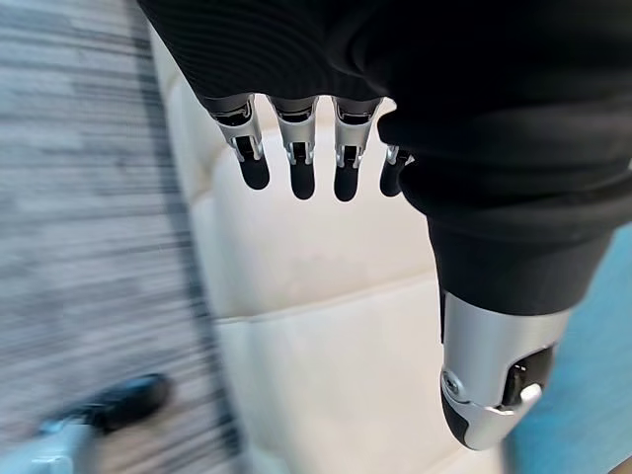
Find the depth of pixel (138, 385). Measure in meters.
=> 0.520 meters.
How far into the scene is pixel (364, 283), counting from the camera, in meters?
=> 0.303 meters.
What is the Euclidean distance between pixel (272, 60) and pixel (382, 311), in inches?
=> 10.3 inches.
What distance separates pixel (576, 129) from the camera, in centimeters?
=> 4.0 centimeters.
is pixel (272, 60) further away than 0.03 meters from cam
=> Yep.
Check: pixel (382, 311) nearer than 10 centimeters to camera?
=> Nope.
